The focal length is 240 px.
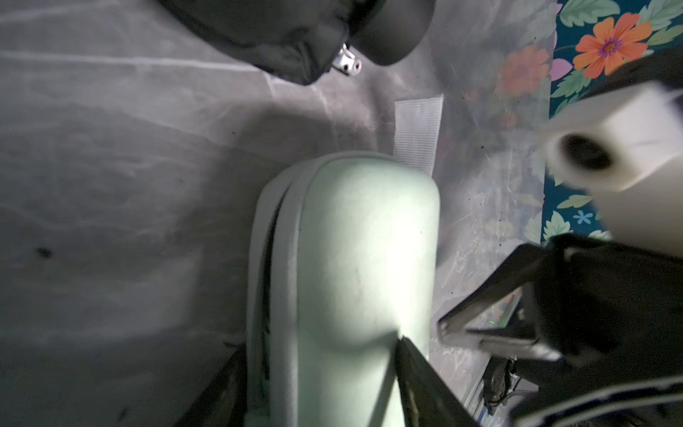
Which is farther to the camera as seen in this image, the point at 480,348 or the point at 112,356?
the point at 480,348

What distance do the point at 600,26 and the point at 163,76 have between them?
706 mm

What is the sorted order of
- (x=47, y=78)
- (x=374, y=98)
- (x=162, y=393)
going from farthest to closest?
(x=374, y=98) → (x=162, y=393) → (x=47, y=78)

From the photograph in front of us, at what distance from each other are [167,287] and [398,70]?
0.480 feet

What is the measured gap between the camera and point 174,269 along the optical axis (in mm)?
76

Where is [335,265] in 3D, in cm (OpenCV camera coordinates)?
(0.2, 1.4, 6.9)

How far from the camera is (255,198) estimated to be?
8.9 centimetres

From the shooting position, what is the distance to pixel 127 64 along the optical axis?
0.063 metres

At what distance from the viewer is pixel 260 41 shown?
0.199 ft

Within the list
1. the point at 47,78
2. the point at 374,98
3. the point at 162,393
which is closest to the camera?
the point at 47,78

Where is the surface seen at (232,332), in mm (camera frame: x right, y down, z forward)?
(-37, 41, 90)

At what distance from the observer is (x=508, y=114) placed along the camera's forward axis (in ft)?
0.906

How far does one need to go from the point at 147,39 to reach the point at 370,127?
9.3 cm

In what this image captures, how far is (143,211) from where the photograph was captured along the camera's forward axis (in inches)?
2.71

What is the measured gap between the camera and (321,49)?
66mm

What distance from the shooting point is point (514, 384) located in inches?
13.99

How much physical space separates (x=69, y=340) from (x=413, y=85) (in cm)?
18.1

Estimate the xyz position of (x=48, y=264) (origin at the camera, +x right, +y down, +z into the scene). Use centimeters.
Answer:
(-6.9, 1.1, 5.8)

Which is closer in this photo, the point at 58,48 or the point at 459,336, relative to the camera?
the point at 58,48

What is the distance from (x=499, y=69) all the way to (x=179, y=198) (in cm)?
31.2

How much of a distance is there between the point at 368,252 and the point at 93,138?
79 mm

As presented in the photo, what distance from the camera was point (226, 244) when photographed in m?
0.085
